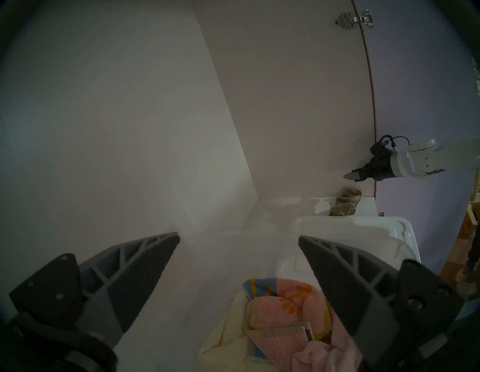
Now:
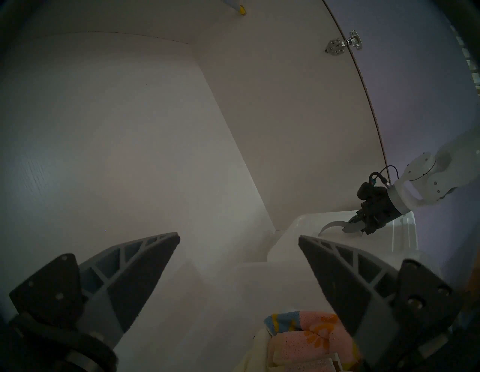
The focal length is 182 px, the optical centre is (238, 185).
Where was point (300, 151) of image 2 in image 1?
[293, 123]
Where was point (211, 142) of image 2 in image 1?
[202, 103]
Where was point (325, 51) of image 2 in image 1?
[336, 22]
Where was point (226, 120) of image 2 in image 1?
[219, 79]
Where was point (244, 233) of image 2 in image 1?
[229, 200]
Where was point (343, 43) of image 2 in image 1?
[355, 19]
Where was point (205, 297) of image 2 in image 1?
[187, 260]
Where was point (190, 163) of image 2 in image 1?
[178, 124]
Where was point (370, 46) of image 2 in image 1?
[381, 28]
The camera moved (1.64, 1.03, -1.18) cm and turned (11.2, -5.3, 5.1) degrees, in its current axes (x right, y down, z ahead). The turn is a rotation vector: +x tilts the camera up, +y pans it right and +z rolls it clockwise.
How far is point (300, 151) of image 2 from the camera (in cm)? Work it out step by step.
Same point in image 1: (293, 123)
Lens distortion: small
Without the rotation = (293, 123) rotated by (-11.2, 5.3, -5.1) degrees = (305, 154)
Shift in x = 305 - 300 = 5 px, too small to triangulate
Depth by eye ~ 69.9 cm
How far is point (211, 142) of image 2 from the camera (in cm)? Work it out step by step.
Same point in image 1: (202, 103)
Lens distortion: small
Without the rotation = (202, 103) rotated by (-11.2, 5.3, -5.1) degrees = (216, 146)
Shift in x = 216 - 211 = 5 px, too small to triangulate
Depth by eye ~ 67.7 cm
